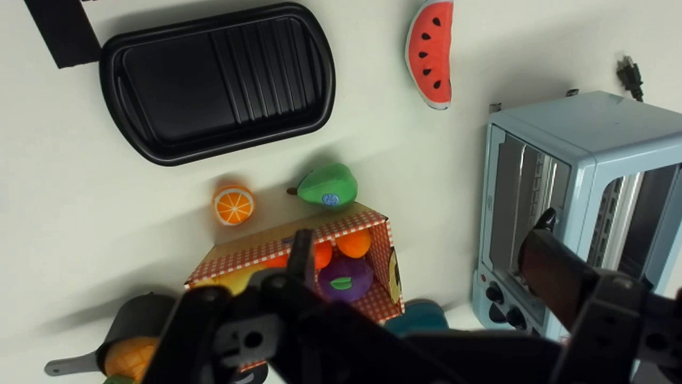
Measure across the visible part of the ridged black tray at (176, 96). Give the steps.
Actual size ≈ 25.6 cm
Edges: (107, 107), (334, 64)
Size in the image = √((334 - 107)² + (107 - 64)²) = 231 px
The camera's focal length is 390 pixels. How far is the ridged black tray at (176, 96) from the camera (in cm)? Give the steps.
Depth = focal length × actual size / size in the image = 390 × 25.6 / 231 = 43.2 cm
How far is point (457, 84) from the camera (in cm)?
55.1
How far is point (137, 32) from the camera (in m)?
0.408
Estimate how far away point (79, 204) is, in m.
0.495
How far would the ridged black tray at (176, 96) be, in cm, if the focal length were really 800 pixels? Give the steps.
Depth = focal length × actual size / size in the image = 800 × 25.6 / 231 = 88.7 cm
